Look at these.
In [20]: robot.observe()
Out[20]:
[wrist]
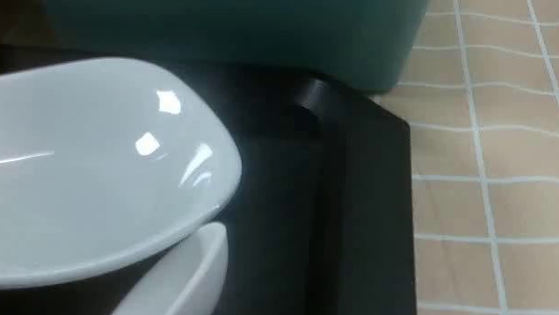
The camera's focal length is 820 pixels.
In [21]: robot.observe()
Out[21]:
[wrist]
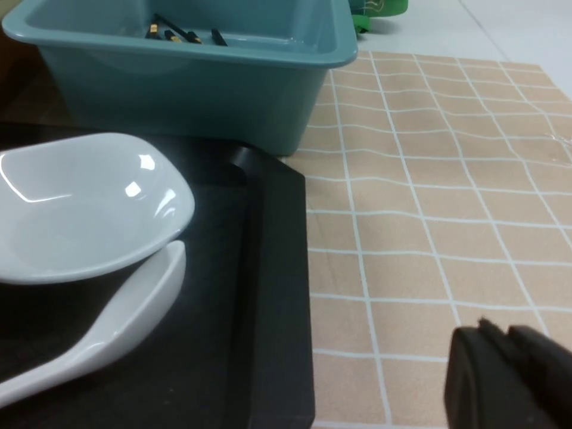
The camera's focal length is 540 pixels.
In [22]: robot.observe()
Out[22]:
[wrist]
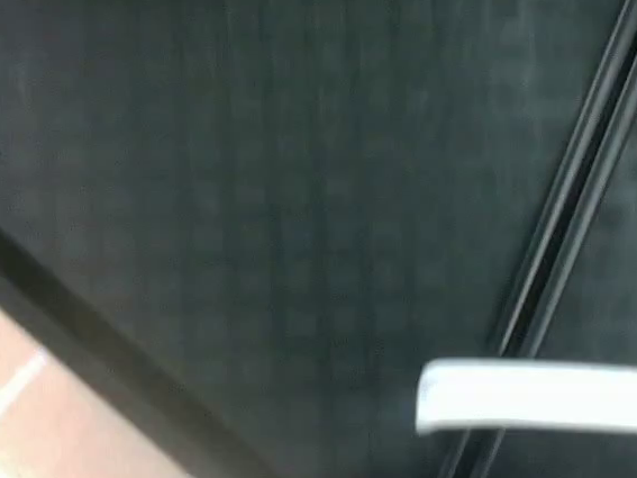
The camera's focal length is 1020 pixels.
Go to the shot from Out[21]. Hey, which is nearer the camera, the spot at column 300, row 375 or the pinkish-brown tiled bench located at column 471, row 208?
spot at column 300, row 375
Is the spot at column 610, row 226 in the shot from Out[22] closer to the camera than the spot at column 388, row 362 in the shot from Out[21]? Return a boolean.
True
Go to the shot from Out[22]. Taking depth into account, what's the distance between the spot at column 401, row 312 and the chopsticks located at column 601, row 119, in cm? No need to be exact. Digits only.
7
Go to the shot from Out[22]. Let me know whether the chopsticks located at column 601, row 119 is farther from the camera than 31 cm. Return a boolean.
False
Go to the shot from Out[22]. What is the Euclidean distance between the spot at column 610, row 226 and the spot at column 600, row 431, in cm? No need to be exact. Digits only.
5
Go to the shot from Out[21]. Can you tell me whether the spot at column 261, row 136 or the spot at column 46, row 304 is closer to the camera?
spot at column 46, row 304
